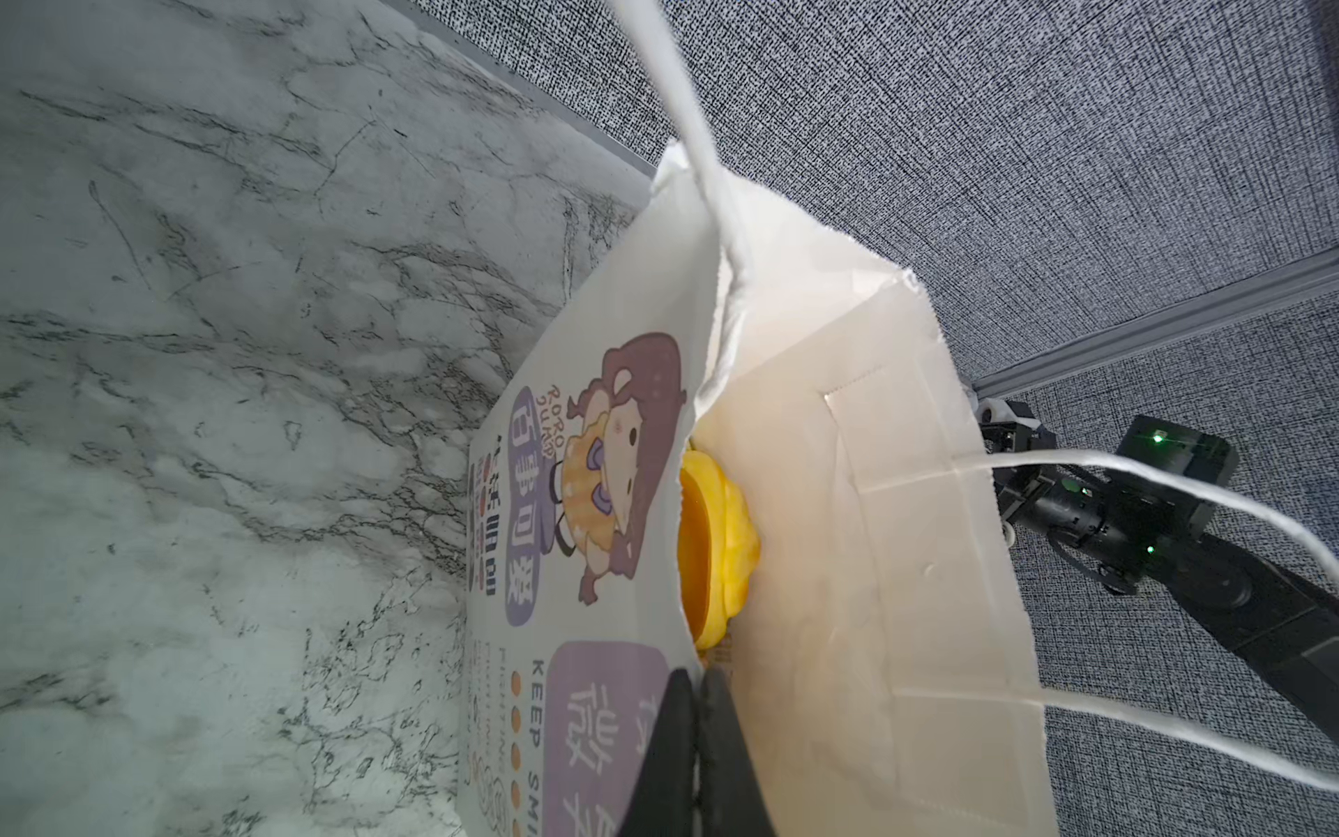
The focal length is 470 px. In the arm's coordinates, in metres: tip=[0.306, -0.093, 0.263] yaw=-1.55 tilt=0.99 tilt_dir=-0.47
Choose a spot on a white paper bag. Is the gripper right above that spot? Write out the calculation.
White paper bag: pixel (611, 420)
Going straight down, the gripper lands at: (614, 682)
Error right in the image ≈ -0.009 m
Error up in the image ≈ 0.060 m
Image right, in the arm's axes = (cos(yaw), sin(yaw)) = (cos(-1.55), sin(-1.55)) = (0.021, -1.000)
Image up, in the arm's axes = (-sin(yaw), cos(yaw)) = (1.000, 0.021)
Move = error right × image right + error up × image up = -0.009 × (0.021, -1.000) + 0.060 × (1.000, 0.021) = (0.060, 0.010) m
Target = tip + move = (0.306, -0.093) + (0.060, 0.010) = (0.366, -0.083) m
Length of the move = √(0.060² + 0.010²) = 0.061 m
Lined up (within 0.02 m)? 0.061 ≥ 0.02, so no
